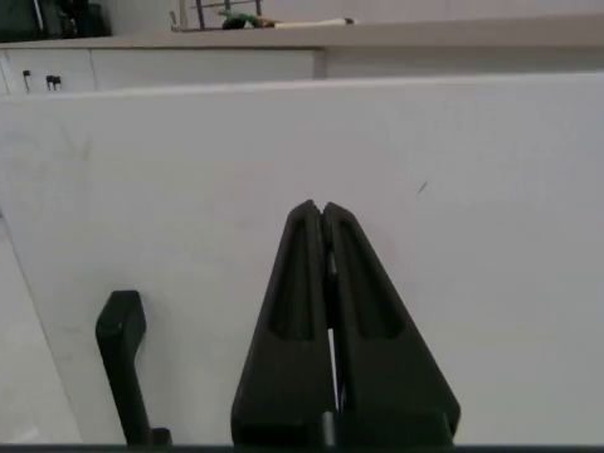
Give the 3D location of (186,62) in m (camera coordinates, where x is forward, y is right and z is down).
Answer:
(0.594, -0.169, -0.240)

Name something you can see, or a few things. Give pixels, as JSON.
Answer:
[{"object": "door panel", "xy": [496, 227]}, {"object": "handle", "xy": [121, 365]}]

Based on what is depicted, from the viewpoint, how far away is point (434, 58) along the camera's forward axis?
319 millimetres

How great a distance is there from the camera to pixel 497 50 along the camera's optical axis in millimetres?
282

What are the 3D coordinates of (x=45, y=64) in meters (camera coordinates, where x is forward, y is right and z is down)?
(1.293, -0.827, -0.522)

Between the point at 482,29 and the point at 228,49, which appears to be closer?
the point at 482,29

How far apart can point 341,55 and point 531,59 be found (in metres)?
0.172

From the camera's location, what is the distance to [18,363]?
1.078 m

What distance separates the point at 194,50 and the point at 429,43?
0.365 m

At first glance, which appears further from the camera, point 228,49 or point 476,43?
point 228,49

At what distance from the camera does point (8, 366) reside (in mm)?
1064

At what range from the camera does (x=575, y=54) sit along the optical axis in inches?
9.91

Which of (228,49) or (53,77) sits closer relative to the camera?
(228,49)

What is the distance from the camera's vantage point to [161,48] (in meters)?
0.632

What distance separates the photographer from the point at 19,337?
3.848 feet

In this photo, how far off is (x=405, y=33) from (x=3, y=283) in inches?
65.86

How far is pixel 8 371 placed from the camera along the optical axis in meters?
1.050

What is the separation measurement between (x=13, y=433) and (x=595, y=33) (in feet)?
3.841
